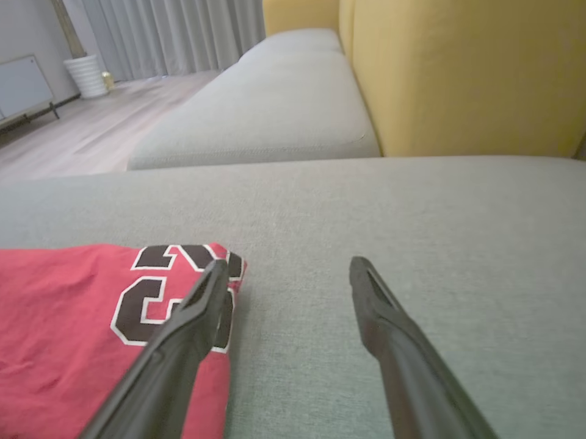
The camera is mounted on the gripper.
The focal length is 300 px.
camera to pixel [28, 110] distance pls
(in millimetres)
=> 2264 millimetres
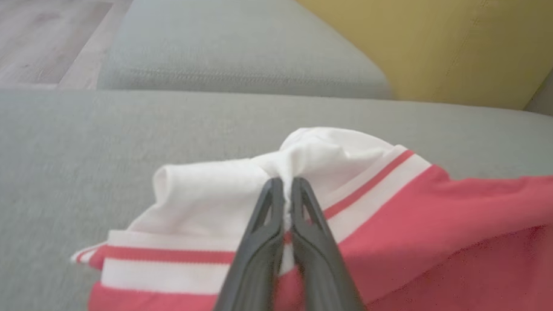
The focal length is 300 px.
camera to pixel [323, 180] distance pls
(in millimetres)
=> 131 millimetres
